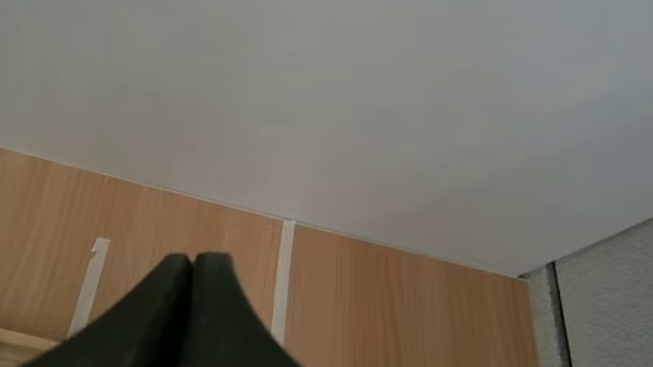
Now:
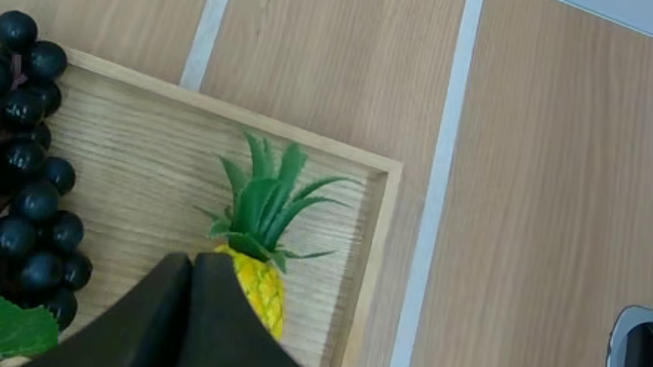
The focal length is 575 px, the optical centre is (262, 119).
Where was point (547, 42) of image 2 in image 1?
[343, 268]
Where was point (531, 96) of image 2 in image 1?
[336, 312]
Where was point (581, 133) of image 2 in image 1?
[377, 335]
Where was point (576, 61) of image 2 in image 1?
[366, 280]
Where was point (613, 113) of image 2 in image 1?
[399, 315]
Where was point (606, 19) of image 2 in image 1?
[384, 246]
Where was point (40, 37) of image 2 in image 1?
out of view
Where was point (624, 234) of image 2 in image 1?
out of view
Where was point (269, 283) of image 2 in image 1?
out of view
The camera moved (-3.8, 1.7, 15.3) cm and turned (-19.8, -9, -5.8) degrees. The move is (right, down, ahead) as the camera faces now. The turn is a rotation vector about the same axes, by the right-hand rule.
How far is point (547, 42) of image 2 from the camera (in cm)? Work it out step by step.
In image 1: (343, 268)
Lens distortion: small
Corrected for the turn = (343, 268) rotated by (19.8, 9, 5.8) degrees = (429, 79)
Disparity in x = 429 - 547 = -118 px
Pixels from centre = 429 - 262 = 167 px
Depth = (focal length · move right - pixels from centre · move ahead) / disparity = (575 · (-3.8) - 167 · 15.3) / (-118) = (-2185 - 2555.1) / (-118) = -4740.1 / (-118) = 40.2 cm
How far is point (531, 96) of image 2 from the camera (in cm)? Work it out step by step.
In image 1: (336, 312)
Lens distortion: small
Corrected for the turn = (336, 312) rotated by (19.8, 9, 5.8) degrees = (415, 120)
Disparity in x = 415 - 531 = -116 px
Pixels from centre = 415 - 262 = 153 px
Depth = (focal length · move right - pixels from centre · move ahead) / disparity = (575 · (-3.8) - 153 · 15.3) / (-116) = (-2185 - 2340.9) / (-116) = -4525.9 / (-116) = 39.0 cm
